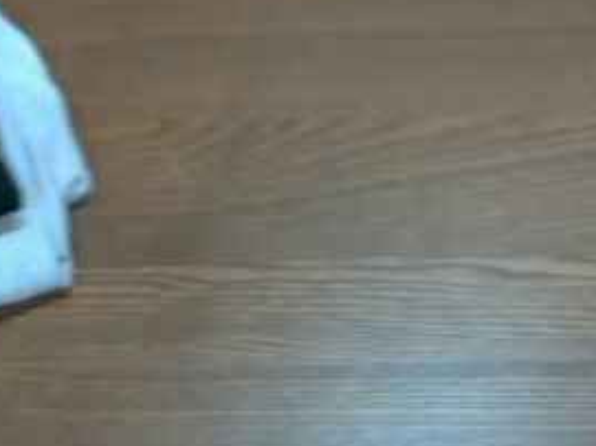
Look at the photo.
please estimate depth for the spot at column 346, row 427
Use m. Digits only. 0.417
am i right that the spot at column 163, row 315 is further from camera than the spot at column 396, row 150 no
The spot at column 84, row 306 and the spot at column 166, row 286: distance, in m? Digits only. 0.053
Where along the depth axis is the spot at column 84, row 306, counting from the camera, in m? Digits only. 0.454
